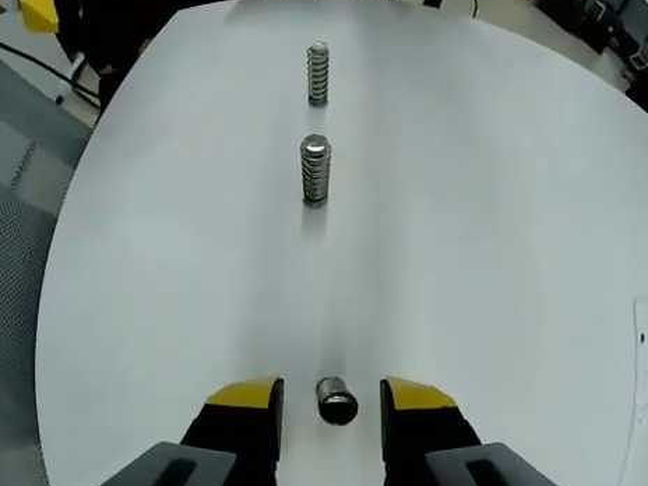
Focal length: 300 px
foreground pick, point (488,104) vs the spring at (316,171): spring at (316,171)
